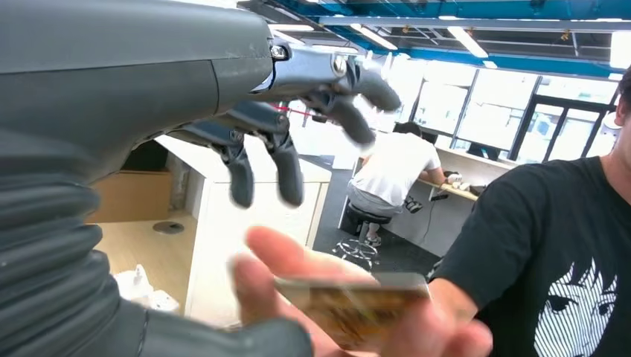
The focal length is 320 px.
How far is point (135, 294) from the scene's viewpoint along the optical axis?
0.375 meters

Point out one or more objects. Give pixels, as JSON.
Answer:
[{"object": "card", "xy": [357, 300]}]
